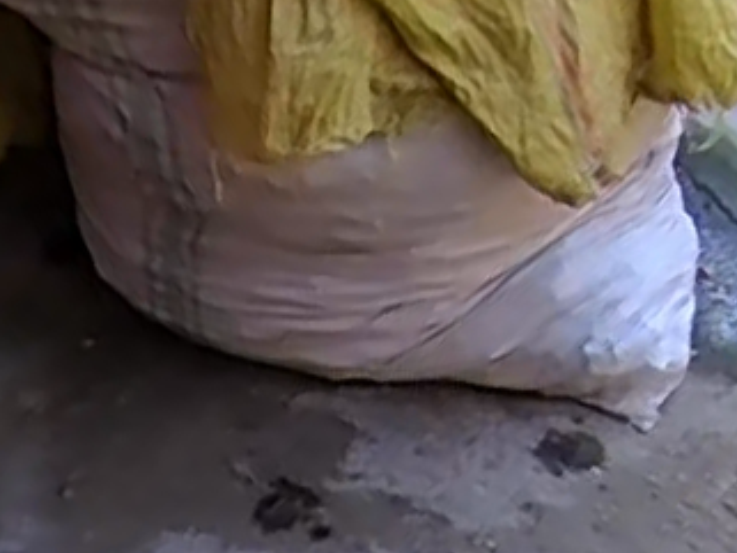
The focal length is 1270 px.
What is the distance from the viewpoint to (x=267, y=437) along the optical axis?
110.6 centimetres

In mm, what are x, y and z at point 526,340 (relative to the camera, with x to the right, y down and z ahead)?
(133, 54, 1064)

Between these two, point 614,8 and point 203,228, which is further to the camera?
point 203,228

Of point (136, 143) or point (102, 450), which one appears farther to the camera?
point (102, 450)

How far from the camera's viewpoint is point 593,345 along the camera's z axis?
3.475 feet

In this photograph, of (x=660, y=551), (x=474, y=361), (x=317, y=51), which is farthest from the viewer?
(x=474, y=361)

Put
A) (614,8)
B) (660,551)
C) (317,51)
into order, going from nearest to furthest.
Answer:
(317,51) < (614,8) < (660,551)

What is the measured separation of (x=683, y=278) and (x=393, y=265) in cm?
27.3

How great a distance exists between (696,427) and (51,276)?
62.2 centimetres

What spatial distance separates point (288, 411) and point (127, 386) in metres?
0.150

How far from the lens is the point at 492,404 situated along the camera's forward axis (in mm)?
1100

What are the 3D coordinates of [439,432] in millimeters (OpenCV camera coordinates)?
(61, 135, 1096)

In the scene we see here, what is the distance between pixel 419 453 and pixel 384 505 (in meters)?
0.062

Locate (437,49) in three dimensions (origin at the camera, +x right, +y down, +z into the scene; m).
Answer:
(0.044, -0.144, 0.807)

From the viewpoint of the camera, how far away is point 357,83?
2.587ft

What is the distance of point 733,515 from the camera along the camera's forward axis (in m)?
0.994

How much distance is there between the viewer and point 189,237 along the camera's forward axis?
1047mm

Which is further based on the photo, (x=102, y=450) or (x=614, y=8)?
(x=102, y=450)

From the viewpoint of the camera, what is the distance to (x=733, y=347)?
1.135m

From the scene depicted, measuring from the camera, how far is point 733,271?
47.02 inches

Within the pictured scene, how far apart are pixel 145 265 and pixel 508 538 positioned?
0.382 meters

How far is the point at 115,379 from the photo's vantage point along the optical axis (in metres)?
1.168
